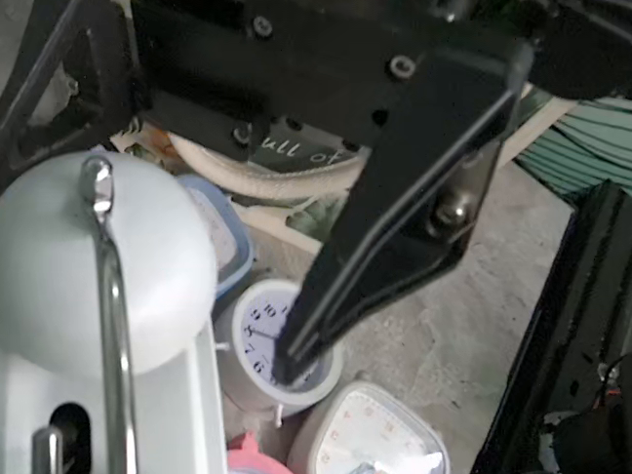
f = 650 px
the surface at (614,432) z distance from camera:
56 centimeters
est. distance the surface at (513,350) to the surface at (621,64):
44 centimeters
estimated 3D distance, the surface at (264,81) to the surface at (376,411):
35 centimeters
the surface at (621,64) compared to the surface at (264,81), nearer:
the surface at (264,81)
